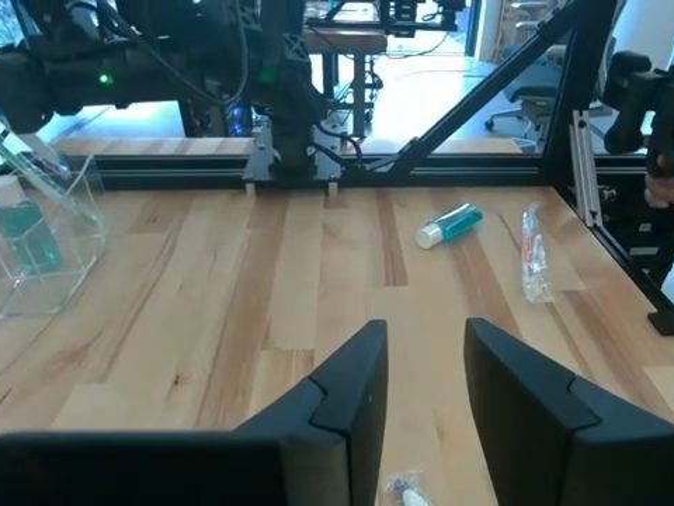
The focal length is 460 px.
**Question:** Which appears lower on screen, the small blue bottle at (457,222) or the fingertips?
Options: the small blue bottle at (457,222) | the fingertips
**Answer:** the fingertips

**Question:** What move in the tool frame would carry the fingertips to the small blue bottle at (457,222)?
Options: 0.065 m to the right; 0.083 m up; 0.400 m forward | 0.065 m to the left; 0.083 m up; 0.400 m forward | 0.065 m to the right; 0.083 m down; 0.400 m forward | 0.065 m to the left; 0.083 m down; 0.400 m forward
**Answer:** 0.065 m to the right; 0.083 m down; 0.400 m forward

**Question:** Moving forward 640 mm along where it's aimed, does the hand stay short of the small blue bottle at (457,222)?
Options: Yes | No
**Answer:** No

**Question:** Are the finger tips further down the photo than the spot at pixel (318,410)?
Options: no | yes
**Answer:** no

